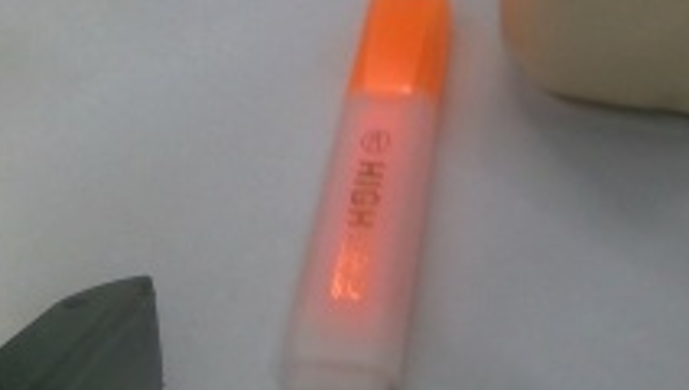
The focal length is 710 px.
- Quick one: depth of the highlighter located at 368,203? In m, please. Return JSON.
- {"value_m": 0.160}
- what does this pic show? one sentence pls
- A highlighter with an orange cap and a translucent body lies on a pale surface, with part of a beige object at the top right and a dark gripper finger at the bottom left.
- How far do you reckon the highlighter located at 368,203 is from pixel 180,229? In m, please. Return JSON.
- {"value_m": 0.052}
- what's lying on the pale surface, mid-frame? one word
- Highlighter
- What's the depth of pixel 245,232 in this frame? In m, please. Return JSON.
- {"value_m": 0.178}
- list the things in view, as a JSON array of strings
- ["orange-capped highlighter", "beige rounded object", "dark gripper finger", "pale surface"]
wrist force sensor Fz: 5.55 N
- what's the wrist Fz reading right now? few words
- 5.55 N
